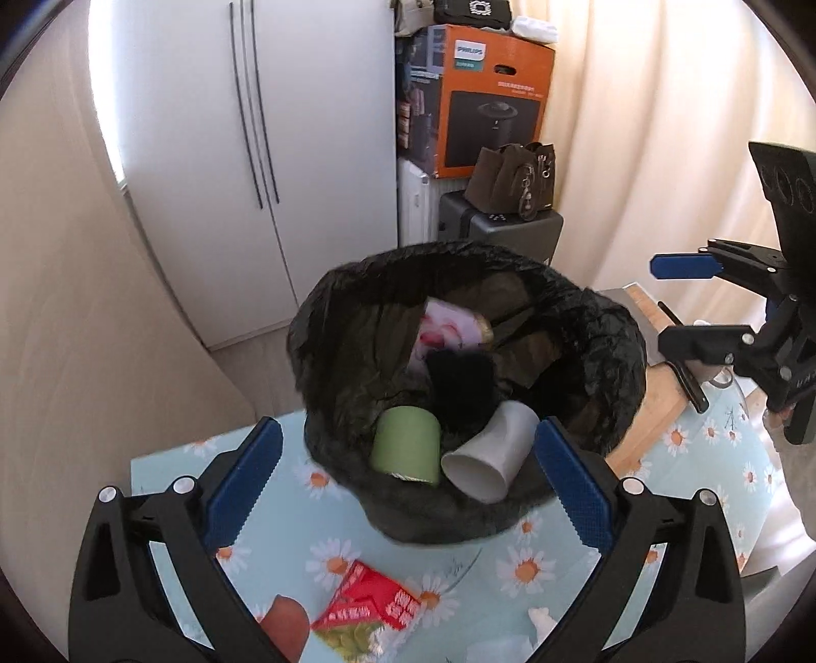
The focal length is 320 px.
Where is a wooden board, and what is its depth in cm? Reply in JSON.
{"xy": [658, 403], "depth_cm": 34.8}
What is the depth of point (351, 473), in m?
0.148
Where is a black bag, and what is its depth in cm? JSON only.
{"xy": [615, 332], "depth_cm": 20.2}
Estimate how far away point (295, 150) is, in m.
0.903
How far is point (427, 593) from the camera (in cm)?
23.1
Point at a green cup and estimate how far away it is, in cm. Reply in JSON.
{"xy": [406, 447], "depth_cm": 28.4}
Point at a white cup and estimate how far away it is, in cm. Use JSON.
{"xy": [492, 454], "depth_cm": 24.5}
